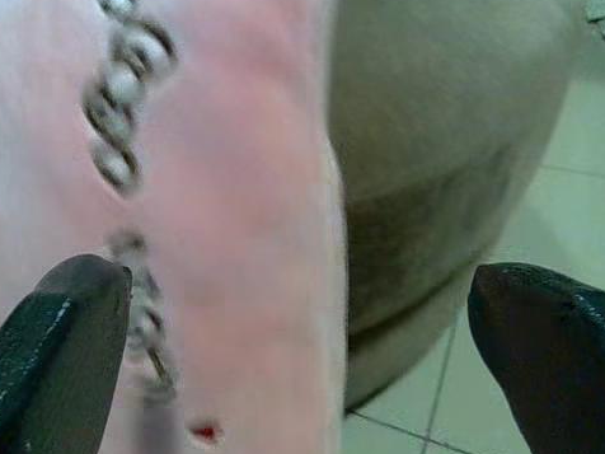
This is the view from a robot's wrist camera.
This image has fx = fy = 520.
- Tell me the distance from the viewpoint to the point at <52, 85>.
a: 9.3 centimeters b: 13.8 centimeters
- b
- Tell me the distance from the viewpoint to the point at <440, 225>.
a: 82.3 centimeters b: 177.9 centimeters c: 38.1 centimeters
- c
- Tell me the distance from the viewpoint to the point at <417, 218>.
a: 7.4 centimeters b: 3.4 centimeters c: 35.6 centimeters d: 16.2 centimeters
- c
- Tell me the distance from the viewpoint to the point at <125, 104>.
a: 22.4 centimeters b: 13.3 centimeters
- b
- Tell me the distance from the viewpoint to the point at <431, 374>.
a: 92.3 centimeters b: 61.2 centimeters
- b
- Tell me the distance from the viewpoint to the point at <566, 322>.
a: 17.2 centimeters b: 7.9 centimeters
- b
- distance from camera to the point at <76, 6>?
a: 7.3 centimeters b: 13.8 centimeters c: 3.8 centimeters d: 26.2 centimeters
- b
